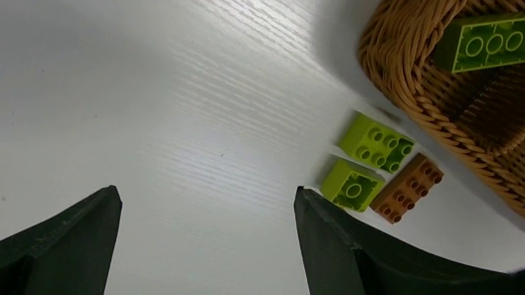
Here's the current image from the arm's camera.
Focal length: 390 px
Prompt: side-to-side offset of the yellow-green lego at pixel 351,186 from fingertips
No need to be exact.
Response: It's 107 mm right.

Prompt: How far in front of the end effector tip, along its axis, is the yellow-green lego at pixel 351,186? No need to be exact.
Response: The yellow-green lego at pixel 351,186 is 88 mm ahead.

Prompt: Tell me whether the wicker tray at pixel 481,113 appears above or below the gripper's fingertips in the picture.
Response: The wicker tray at pixel 481,113 appears above the gripper's fingertips in the picture.

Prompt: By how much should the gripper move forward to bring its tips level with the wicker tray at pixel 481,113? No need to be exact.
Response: About 125 mm.

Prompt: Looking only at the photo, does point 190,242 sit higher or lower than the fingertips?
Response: Point 190,242 is lower in the photo.

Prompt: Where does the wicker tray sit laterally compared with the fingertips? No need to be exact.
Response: About 204 mm right, I think.

